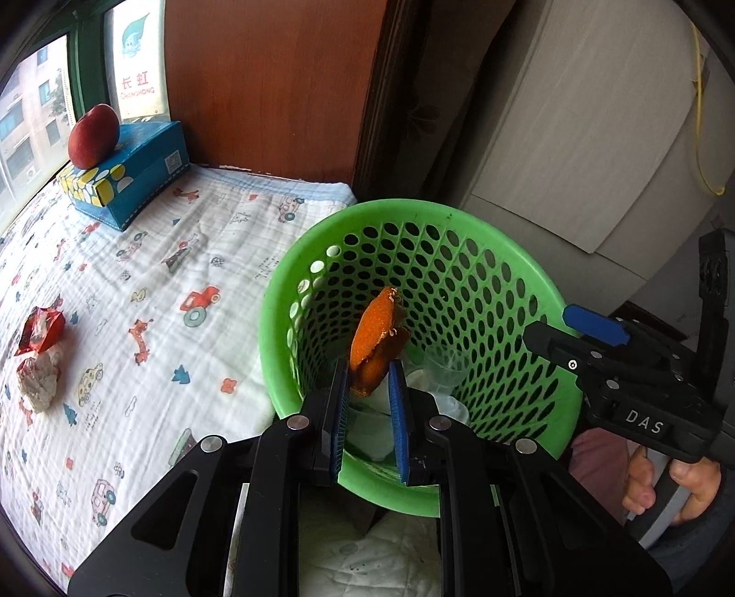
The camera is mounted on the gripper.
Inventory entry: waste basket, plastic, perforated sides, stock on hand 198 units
<question>Pixel column 243, row 239 vs pixel column 389, row 275: is the first one nearer the camera? True or false?</question>
<answer>True</answer>
<question>Judging by depth only, is the orange peel @ column 375, row 340 nearer to the viewer than the green perforated basket @ column 547, row 294? True or false?</question>
<answer>True</answer>
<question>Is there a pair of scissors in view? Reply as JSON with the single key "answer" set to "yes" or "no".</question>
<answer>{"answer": "no"}</answer>
<question>Compute the depth of the patterned cloth @ column 152, row 294 in camera coordinates. No need to be exact.</question>
<answer>0.22 meters</answer>
<question>Answer this for the image: pixel column 489, row 523 closer to the camera than pixel column 202, row 285? True or false?</question>
<answer>True</answer>
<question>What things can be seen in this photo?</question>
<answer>There is a round red fruit, a box, a crumpled red wrapper, a printed cloth, a basket with an orange-brown piece and clear plastic in it, and black grippers, one of them held by a hand.</answer>
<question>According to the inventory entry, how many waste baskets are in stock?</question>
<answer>198 units</answer>
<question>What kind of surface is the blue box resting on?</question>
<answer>A white cloth with printed pictures</answer>
